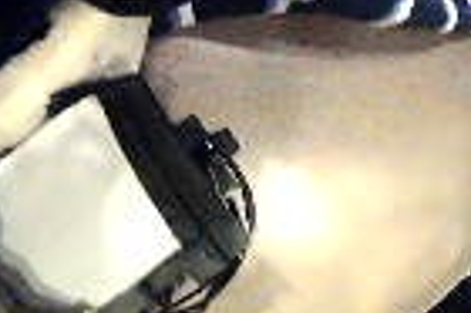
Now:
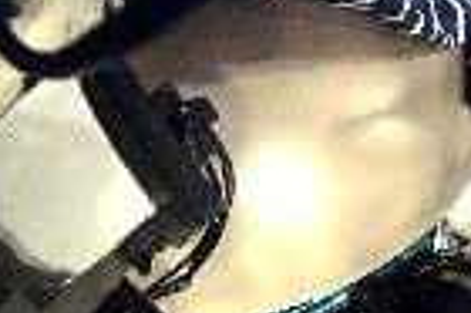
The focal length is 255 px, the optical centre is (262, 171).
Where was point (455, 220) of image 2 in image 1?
out of view
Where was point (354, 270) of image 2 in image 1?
out of view
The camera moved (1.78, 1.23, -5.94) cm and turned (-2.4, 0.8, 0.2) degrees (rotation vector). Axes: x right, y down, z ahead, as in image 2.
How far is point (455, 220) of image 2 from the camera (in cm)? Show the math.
Same point in image 1: out of view, so can't triangulate
Depth by eye ≈ 34.3 cm
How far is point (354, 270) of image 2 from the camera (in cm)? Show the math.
Same point in image 1: out of view, so can't triangulate
Depth by eye ≈ 22.9 cm
